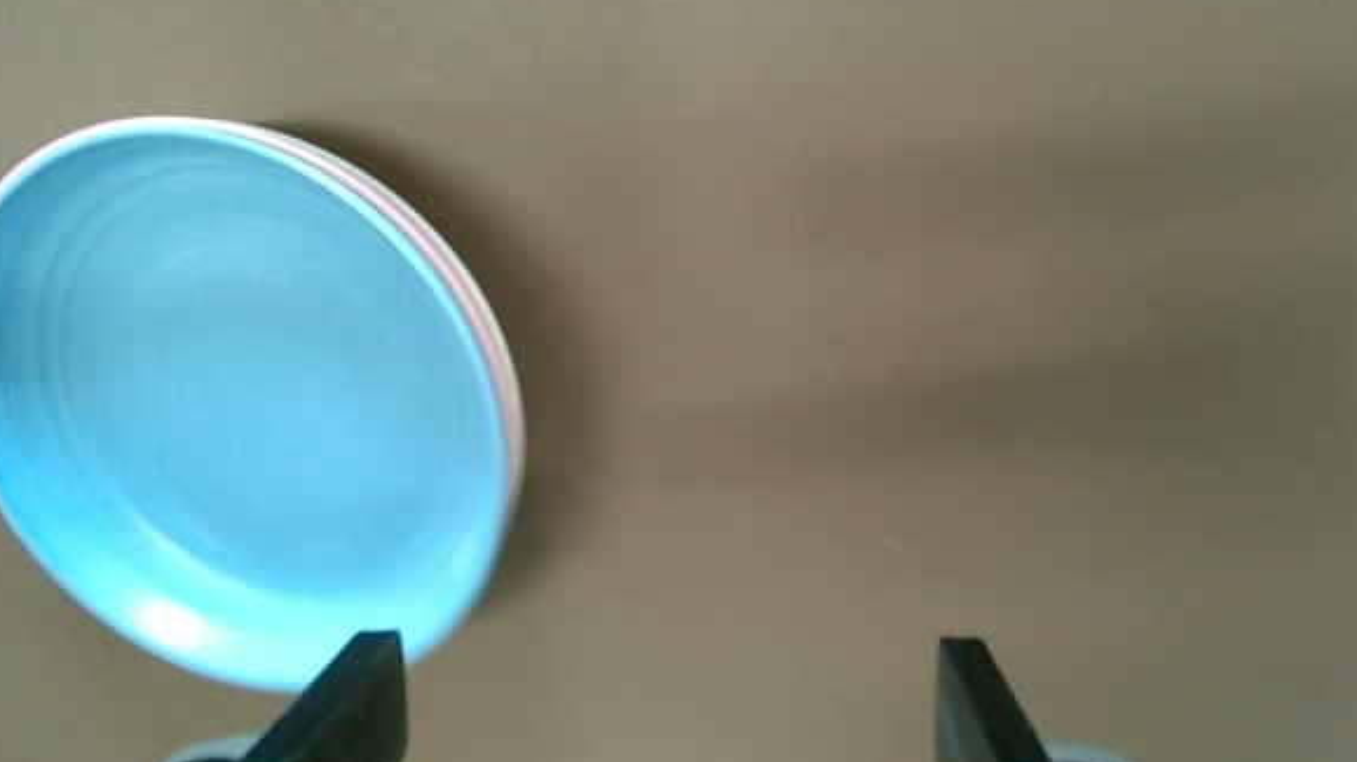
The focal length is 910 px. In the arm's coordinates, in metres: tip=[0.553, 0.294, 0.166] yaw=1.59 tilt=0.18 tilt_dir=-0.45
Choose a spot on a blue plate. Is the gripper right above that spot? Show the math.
Blue plate: pixel (256, 437)
Where the gripper would land: (742, 370)
Gap right in the picture ≈ -0.180 m
Gap up in the picture ≈ -0.025 m
Picture right, in the arm's axes = (cos(yaw), sin(yaw)) = (cos(1.59), sin(1.59)) = (-0.019, 1.000)
Picture up, in the arm's axes = (-sin(yaw), cos(yaw)) = (-1.000, -0.019)
Move = gap right × picture right + gap up × picture up = -0.180 × (-0.019, 1.000) + (-0.025) × (-1.000, -0.019) = (0.028, -0.180) m
New position = tip + move = (0.553, 0.294) + (0.028, -0.180) = (0.581, 0.114) m
Length of the move = √(0.028² + (-0.180)²) = 0.182 m
Lined up (within 0.02 m)? 0.182 ≥ 0.02, so no
